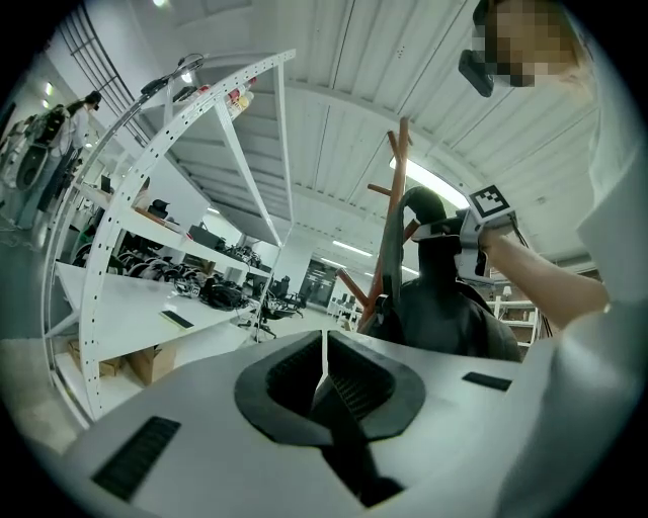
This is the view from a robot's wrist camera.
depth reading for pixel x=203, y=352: 1.00 m
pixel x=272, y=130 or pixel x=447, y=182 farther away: pixel x=447, y=182
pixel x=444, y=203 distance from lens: 1.98 m
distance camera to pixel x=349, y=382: 0.08 m
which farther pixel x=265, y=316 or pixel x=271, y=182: pixel x=265, y=316
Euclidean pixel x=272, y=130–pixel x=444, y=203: 2.56 m
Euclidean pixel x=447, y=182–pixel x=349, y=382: 2.05 m
